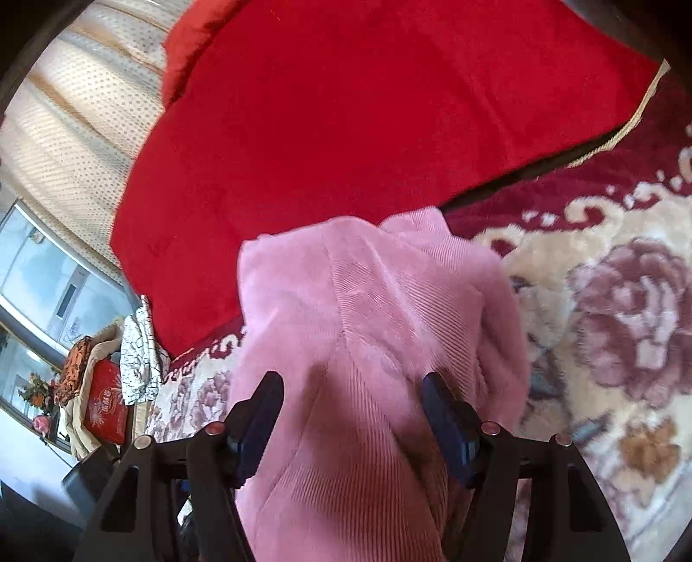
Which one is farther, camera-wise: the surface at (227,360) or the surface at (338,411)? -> The surface at (227,360) lies farther out.
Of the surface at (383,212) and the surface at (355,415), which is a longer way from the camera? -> I think the surface at (383,212).
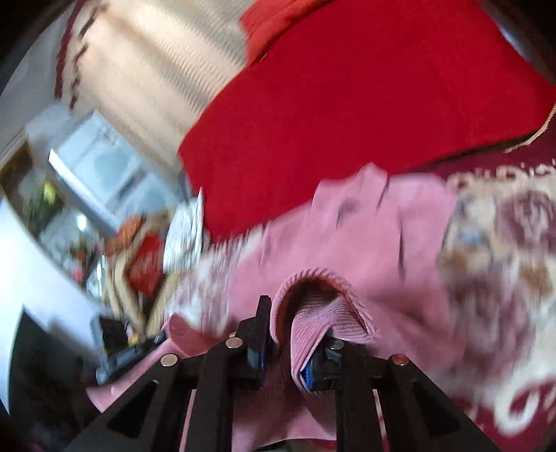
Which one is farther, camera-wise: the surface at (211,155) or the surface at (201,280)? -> The surface at (211,155) lies farther out.
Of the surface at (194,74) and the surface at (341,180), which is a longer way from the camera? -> I think the surface at (194,74).
